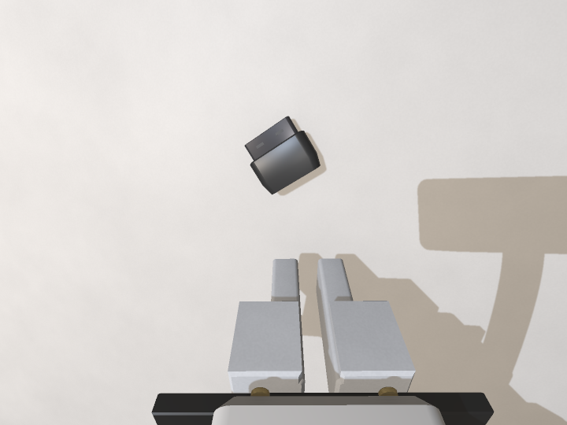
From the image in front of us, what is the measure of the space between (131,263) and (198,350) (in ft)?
0.23

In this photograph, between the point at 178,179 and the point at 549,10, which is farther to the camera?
the point at 178,179

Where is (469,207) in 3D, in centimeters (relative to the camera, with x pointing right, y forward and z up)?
(8.3, 13.2, 0.2)

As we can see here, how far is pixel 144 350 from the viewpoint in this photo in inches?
7.86

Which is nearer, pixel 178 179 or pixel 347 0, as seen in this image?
pixel 347 0

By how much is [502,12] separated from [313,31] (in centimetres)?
7.1

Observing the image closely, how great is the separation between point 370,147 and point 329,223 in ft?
0.14

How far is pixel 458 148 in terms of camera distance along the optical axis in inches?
4.99

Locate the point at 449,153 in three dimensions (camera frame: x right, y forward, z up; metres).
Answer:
(0.071, 0.128, 0.026)

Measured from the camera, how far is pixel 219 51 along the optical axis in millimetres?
137

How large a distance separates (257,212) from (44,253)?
0.494ft

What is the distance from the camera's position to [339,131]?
5.32 inches

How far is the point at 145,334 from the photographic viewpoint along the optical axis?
0.640 ft

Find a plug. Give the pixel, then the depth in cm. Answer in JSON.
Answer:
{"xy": [282, 156], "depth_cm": 13.3}

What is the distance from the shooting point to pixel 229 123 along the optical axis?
0.14 metres

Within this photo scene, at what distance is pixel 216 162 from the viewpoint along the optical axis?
0.15 m

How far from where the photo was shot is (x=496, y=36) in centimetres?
11.4

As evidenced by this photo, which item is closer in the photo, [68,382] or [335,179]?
[335,179]
